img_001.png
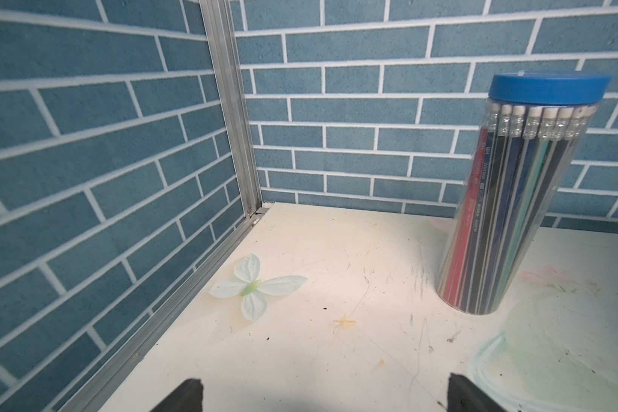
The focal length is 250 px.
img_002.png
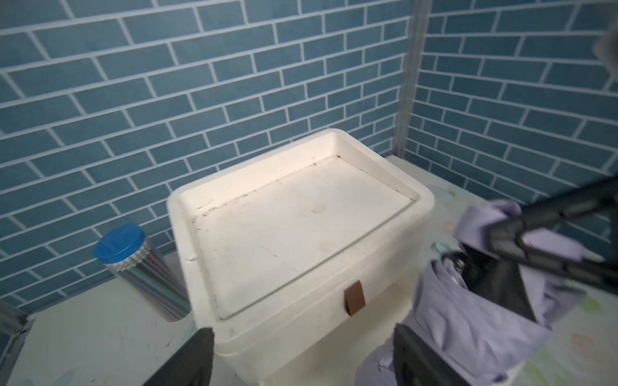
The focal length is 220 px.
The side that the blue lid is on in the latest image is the left.
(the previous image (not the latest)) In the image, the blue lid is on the right.
